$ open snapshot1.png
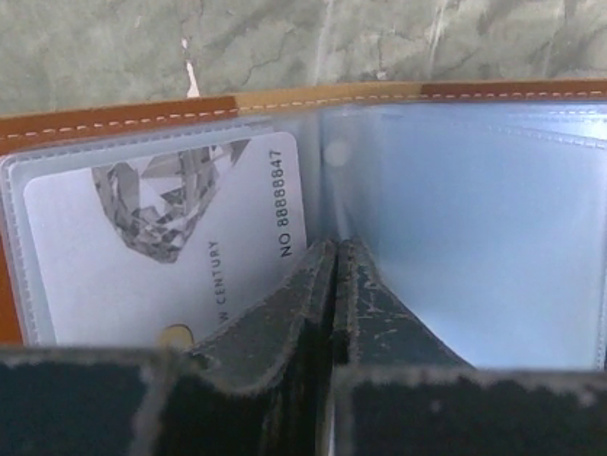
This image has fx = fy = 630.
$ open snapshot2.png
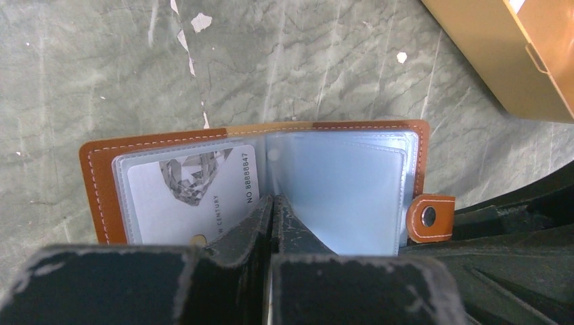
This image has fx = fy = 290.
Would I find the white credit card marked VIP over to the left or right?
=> left
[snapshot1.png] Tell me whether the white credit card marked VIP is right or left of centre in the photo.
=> left
